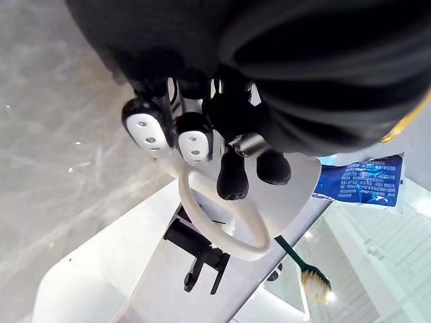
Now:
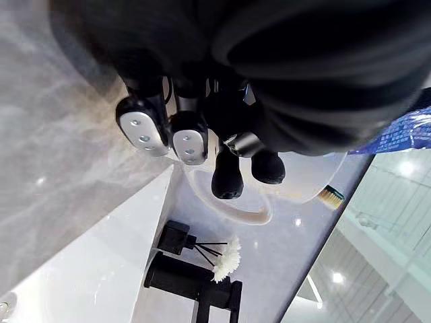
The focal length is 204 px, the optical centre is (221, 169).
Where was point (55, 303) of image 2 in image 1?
[112, 229]
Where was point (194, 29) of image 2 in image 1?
on the gripper
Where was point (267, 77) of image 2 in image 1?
on the gripper
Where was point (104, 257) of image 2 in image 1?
[148, 207]
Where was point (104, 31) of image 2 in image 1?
on the gripper
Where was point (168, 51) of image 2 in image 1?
on the gripper
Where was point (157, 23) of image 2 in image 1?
on the gripper
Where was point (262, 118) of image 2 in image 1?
on the gripper
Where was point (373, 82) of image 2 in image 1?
on the gripper
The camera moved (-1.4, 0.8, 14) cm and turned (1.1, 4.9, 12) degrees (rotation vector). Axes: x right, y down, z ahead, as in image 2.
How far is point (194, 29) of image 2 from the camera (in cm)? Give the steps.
In image 1: it moves with the camera, so can't triangulate
Depth by eye ≈ 5.6 cm
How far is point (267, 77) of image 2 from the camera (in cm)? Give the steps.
In image 1: it moves with the camera, so can't triangulate
Depth by eye ≈ 5.3 cm
